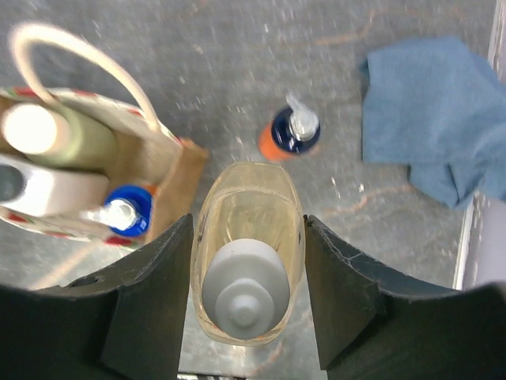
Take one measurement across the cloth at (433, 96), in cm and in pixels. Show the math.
True size ≈ 23.7 cm
Endpoints: (433, 39), (434, 198)
Apparent size = sqrt((434 - 433)^2 + (198 - 39)^2) = 159 px
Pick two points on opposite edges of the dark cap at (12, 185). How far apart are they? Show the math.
True size ≈ 3.0 cm
Endpoints: (12, 167), (12, 199)
Apparent size = 199 - 167 = 32 px
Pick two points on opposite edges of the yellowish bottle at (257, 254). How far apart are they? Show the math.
True size ≈ 4.8 cm
Endpoints: (192, 250), (304, 257)
Apparent size = sqrt((304 - 192)^2 + (257 - 250)^2) = 112 px
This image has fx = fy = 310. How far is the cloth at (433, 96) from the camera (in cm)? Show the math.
Depth = focal length * true size / apparent size = 310 * 23.7 / 159 = 46.2 cm
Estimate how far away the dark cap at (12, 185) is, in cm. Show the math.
Depth = focal length * true size / apparent size = 310 * 3.0 / 32 = 29.1 cm
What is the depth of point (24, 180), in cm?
28.8
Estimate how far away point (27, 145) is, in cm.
29.5
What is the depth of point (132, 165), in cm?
45.6
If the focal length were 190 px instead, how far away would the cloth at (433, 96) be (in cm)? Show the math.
Depth = focal length * true size / apparent size = 190 * 23.7 / 159 = 28.3 cm
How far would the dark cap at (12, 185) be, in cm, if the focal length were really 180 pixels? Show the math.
Depth = focal length * true size / apparent size = 180 * 3.0 / 32 = 16.9 cm
